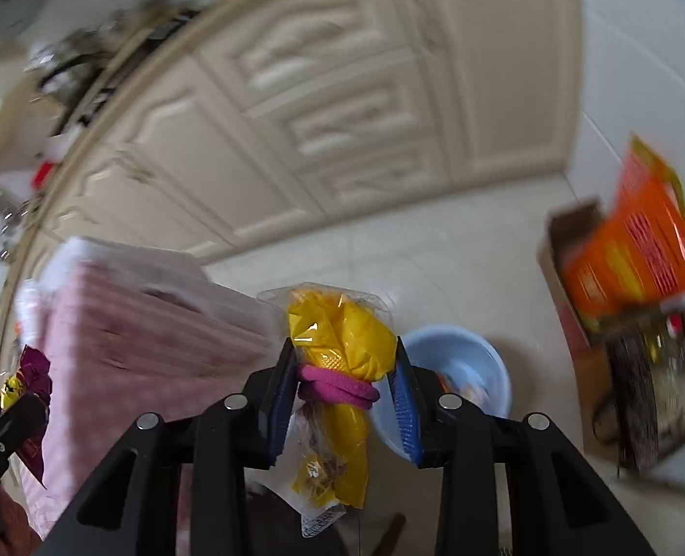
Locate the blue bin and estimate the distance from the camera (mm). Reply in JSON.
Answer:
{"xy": [458, 360], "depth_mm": 638}

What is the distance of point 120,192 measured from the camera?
76.5cm

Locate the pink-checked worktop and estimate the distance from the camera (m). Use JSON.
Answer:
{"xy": [146, 321], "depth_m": 0.280}

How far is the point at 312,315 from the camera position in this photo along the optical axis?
0.384ft

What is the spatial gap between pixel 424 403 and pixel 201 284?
1.339 feet

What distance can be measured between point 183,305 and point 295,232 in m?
0.73

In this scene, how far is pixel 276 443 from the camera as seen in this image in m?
0.07

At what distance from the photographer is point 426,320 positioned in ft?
2.63

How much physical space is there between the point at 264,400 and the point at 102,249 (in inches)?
14.20

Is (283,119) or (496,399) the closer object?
(496,399)

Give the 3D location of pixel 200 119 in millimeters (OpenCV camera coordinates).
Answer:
(-340, -376, 586)

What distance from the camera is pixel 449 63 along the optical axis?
477 mm

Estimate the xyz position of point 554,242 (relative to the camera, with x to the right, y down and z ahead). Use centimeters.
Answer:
(55.0, -8.9, 63.7)

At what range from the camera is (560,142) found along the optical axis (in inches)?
24.56

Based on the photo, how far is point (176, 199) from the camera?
2.758 ft

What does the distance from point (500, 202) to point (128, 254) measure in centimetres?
96.2

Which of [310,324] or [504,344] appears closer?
[310,324]

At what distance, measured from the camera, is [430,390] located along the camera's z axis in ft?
0.29

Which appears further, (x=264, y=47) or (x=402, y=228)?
(x=402, y=228)

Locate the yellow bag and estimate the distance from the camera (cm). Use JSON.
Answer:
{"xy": [341, 360], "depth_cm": 10.9}
